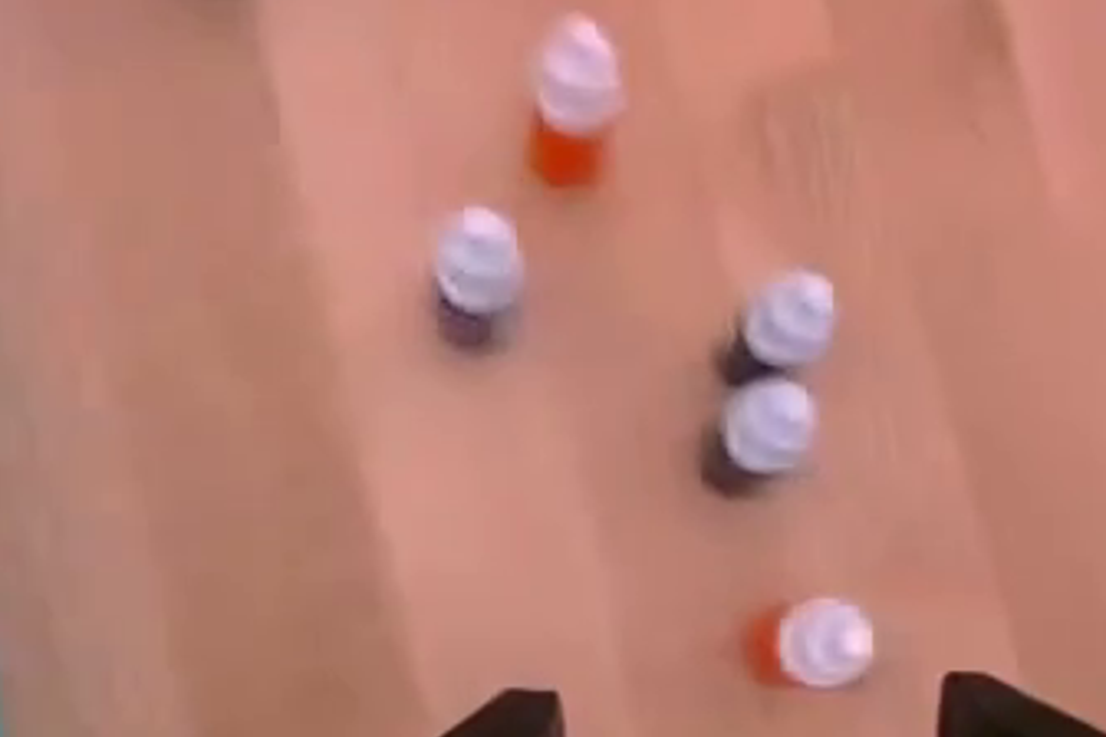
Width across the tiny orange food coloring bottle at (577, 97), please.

About 1.8 cm.

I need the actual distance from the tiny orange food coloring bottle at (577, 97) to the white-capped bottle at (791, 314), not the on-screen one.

About 6.3 cm.

